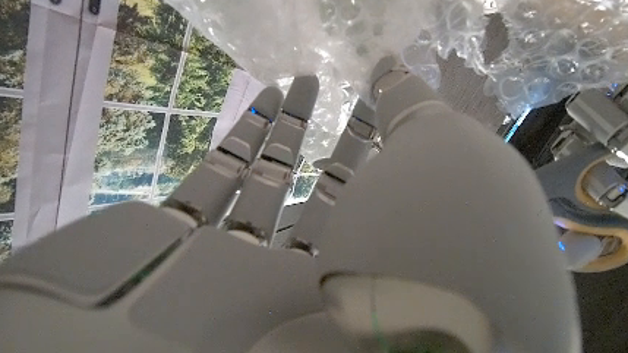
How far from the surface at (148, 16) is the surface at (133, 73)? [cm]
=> Straight-line distance, the surface at (133, 73) to the surface at (148, 16): 9.6 centimeters.
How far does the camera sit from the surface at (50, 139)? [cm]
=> From the lens, the surface at (50, 139) is about 58.5 centimeters away.
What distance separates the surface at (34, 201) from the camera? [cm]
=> The distance from the camera to the surface at (34, 201) is 61.3 centimeters.
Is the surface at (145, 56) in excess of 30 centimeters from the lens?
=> Yes
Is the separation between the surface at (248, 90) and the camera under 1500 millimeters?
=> Yes
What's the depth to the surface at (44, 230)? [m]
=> In camera coordinates, the surface at (44, 230) has a depth of 0.648 meters.
